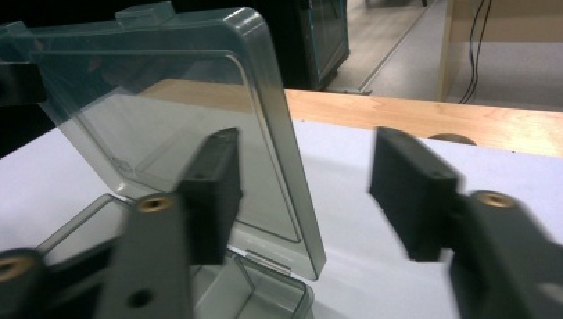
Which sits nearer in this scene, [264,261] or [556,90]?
[264,261]

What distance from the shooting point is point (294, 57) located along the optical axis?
1396mm

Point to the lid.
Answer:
[165,110]

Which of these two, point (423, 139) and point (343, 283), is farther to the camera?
point (423, 139)

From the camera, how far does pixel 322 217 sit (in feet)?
0.783

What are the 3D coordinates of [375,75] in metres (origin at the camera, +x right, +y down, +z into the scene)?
(0.569, -0.510, 1.818)

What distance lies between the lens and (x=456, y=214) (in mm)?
75

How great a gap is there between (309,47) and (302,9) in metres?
0.170

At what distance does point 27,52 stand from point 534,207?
34.6cm

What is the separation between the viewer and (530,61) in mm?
1527

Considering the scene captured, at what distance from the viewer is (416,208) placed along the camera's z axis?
7.9cm

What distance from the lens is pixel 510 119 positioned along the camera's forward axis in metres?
0.307

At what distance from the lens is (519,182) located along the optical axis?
222 millimetres

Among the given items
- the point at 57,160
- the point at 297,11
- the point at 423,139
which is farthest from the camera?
the point at 297,11

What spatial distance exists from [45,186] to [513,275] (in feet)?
1.455

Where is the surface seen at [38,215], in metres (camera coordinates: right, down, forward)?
(-0.255, 0.059, 0.317)

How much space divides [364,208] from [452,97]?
1.483 metres

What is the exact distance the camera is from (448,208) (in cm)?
7.6
